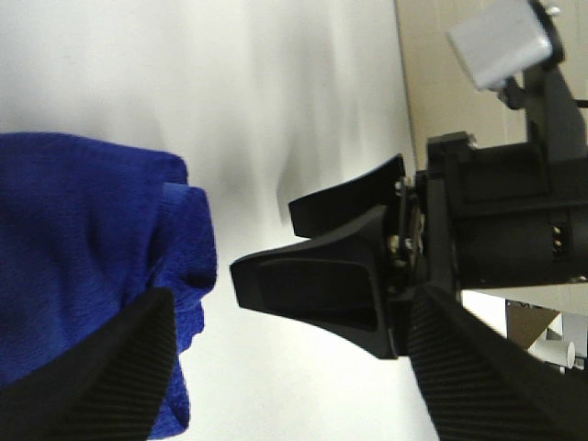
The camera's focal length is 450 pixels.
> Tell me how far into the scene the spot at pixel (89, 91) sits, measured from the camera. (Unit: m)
I'd say 0.201 m.
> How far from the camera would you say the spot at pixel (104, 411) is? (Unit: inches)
Looks like 3.1 in.
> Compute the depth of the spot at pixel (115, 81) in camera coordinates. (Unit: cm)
It's roughly 20.9 cm from the lens.
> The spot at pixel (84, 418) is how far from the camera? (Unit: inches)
Close to 2.8 in.
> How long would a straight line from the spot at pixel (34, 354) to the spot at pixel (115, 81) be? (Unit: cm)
About 12.2 cm apart.
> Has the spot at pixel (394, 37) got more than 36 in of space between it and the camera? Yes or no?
No.
